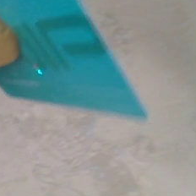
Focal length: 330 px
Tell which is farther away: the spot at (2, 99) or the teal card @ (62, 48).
spot at (2, 99)
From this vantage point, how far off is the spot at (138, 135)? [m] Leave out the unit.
0.400
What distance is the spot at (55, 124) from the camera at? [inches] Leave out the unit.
18.0
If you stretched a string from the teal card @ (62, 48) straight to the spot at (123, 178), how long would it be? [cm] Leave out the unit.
28.8
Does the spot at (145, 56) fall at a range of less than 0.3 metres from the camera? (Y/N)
N
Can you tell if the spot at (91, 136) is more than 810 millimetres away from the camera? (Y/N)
N
